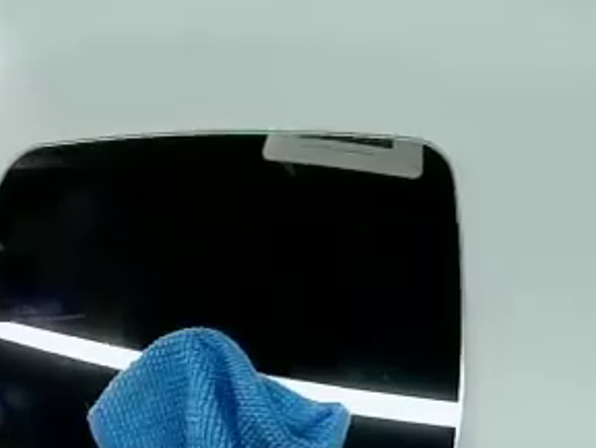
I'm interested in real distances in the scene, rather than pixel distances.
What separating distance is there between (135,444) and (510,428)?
0.12 metres

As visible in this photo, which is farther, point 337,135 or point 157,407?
point 337,135

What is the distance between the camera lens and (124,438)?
3.94 inches

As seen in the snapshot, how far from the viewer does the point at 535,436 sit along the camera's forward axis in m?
0.12

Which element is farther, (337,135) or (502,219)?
(337,135)

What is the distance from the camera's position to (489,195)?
0.18 metres

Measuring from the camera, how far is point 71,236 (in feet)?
0.58

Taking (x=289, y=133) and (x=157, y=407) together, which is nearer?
(x=157, y=407)

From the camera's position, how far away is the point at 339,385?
13.5cm

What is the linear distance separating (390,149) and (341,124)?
0.095 feet

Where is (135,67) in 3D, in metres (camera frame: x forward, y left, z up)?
(0.252, 0.098, 0.104)

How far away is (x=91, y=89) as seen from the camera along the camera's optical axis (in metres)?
0.24

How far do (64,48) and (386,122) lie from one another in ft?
0.81

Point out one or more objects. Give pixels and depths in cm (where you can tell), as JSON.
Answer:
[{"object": "glossy black rounded-rectangle mirror", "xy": [196, 279]}, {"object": "nubby blue microfibre cloth", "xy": [213, 420], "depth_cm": 9.9}]

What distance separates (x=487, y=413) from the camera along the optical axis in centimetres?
13.1

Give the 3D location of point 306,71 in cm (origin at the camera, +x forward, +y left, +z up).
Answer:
(23.2, -0.8, 8.5)

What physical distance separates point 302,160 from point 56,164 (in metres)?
0.13

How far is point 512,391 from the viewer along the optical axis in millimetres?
135
